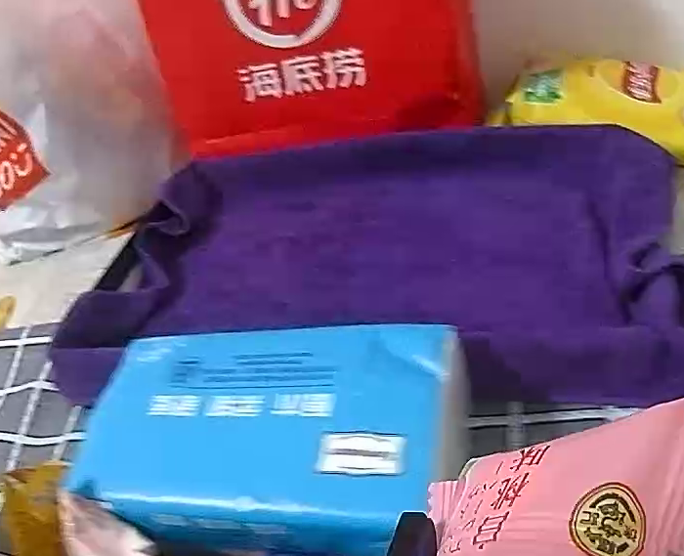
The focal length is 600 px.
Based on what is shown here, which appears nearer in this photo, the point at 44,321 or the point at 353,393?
the point at 353,393

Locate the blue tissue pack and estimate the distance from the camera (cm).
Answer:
(281,437), 20.1 cm

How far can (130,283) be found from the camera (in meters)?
0.385

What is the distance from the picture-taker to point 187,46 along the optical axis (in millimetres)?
417

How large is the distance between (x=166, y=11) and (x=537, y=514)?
424 mm

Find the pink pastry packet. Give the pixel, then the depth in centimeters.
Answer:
(584, 554), 7.7 centimeters

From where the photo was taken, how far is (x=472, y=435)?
24.7 centimetres

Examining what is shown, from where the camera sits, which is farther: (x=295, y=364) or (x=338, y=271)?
(x=338, y=271)

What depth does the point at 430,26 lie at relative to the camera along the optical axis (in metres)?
0.361

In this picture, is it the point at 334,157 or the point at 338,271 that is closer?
the point at 338,271

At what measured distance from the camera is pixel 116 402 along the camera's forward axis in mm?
240

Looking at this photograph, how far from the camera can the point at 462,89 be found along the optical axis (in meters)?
0.390

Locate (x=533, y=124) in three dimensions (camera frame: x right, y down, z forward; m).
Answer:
(0.124, -0.108, 0.389)

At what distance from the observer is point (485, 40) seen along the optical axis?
0.472 m

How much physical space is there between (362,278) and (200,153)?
206 millimetres

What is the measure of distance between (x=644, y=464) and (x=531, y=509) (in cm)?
2.0

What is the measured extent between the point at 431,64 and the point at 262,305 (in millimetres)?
186

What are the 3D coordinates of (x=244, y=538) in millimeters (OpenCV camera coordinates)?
(-38, 87, 194)

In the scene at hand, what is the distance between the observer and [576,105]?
384 millimetres
